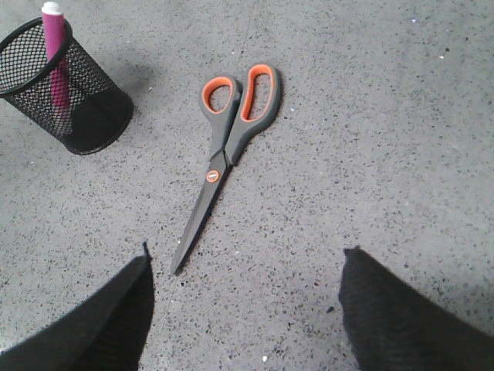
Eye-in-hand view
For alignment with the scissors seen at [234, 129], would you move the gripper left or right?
Left.

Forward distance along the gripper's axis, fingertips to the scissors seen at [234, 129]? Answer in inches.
8.4 in.

